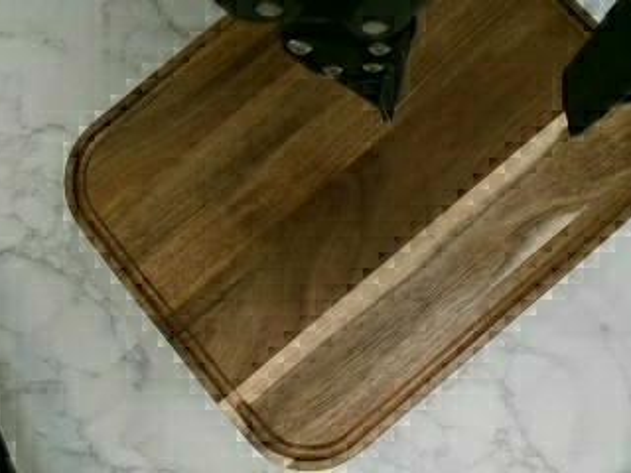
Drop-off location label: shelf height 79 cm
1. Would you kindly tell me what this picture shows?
The picture shows a rounded wooden board with a groove around its edge, lying on a pale veined surface, with dark gripper parts at the top.
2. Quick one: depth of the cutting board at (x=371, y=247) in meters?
~0.435m
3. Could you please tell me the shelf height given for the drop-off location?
79 cm
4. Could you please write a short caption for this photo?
A wooden cutting board rests on a marble-patterned surface beneath a robot gripper.
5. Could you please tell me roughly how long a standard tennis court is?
About 23.8 metres (78 feet)
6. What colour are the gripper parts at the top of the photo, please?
Black
